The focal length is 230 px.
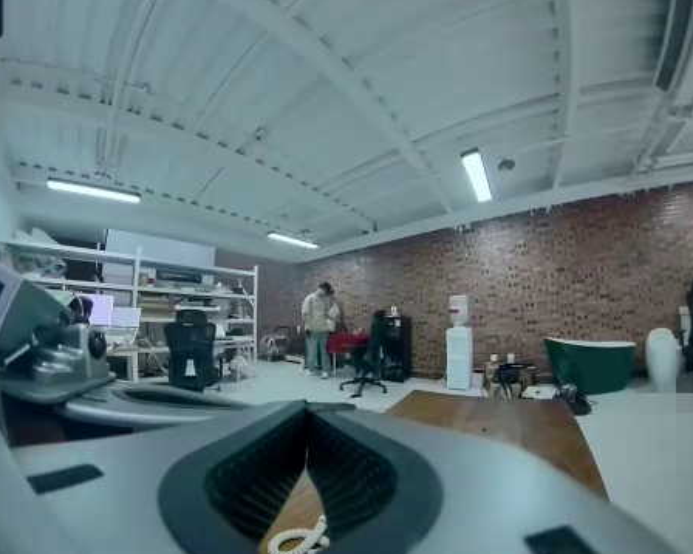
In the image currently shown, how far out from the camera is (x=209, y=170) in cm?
243.4

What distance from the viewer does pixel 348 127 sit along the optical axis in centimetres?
207.4

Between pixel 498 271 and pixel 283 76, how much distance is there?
3438 mm

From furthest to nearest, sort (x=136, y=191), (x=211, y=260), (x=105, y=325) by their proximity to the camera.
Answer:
(x=211, y=260)
(x=136, y=191)
(x=105, y=325)

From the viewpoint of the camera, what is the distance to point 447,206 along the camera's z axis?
3.454 m

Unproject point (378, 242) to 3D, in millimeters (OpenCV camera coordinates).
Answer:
(598, -650, 4372)

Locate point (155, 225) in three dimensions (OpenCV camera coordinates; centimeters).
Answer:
(-300.1, -87.6, 292.4)

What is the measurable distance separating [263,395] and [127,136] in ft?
11.161

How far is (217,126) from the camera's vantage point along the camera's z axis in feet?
5.828

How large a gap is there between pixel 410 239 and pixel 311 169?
6.972 ft

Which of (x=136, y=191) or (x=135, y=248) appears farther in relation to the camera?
(x=135, y=248)

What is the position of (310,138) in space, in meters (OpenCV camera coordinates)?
(-0.333, -1.419, 2.173)

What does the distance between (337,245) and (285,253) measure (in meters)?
1.201

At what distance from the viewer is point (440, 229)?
12.243 ft

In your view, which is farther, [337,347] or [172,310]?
[337,347]

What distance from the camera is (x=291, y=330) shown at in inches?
208.77

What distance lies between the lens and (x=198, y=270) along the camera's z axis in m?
3.144

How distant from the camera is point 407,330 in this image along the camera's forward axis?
12.054 ft

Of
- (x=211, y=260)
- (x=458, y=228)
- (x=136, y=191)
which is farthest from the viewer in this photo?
(x=211, y=260)

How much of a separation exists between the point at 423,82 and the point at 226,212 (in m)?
3.375

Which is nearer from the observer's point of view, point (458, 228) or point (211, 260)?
point (458, 228)

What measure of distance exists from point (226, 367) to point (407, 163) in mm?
4121

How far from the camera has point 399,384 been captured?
3243mm
